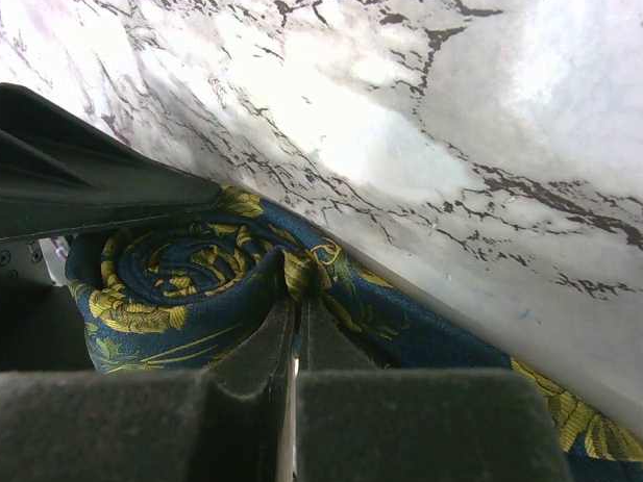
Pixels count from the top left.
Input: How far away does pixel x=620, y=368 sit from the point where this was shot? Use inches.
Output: It's about 3.3 inches away.
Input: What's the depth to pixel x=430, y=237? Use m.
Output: I'd estimate 0.101 meters.
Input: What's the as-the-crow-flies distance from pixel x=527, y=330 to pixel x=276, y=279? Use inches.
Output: Roughly 2.9 inches in a straight line.
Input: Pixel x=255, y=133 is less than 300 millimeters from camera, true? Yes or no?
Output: Yes.
